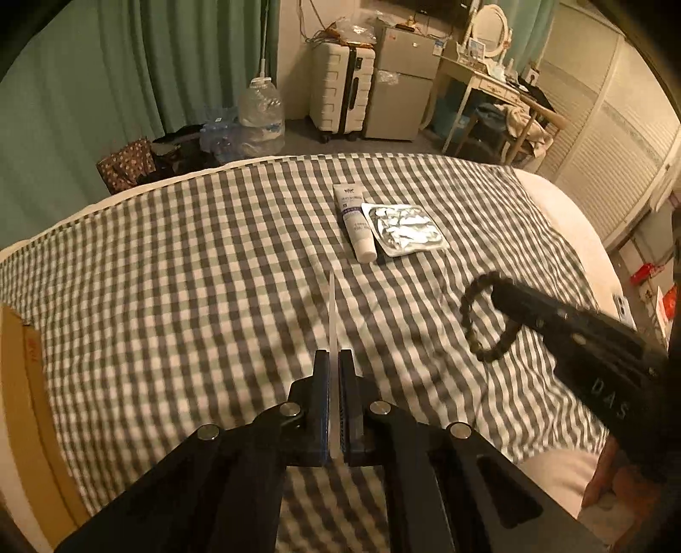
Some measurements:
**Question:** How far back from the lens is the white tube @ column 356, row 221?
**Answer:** Roughly 254 millimetres

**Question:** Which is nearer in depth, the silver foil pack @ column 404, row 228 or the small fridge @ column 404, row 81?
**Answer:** The silver foil pack

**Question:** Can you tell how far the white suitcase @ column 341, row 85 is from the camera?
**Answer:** Roughly 1085 millimetres

